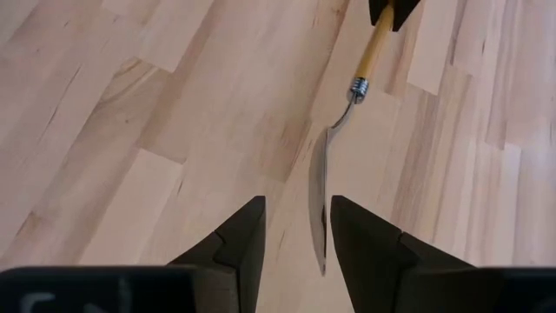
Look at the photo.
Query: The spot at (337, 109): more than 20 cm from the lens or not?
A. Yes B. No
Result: A.
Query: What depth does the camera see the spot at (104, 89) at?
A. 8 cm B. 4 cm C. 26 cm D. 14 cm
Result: C.
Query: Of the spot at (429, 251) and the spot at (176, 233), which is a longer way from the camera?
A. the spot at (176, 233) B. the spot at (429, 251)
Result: A.
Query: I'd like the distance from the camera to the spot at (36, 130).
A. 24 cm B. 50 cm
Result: A.
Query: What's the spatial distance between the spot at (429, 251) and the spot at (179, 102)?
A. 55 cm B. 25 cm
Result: B.
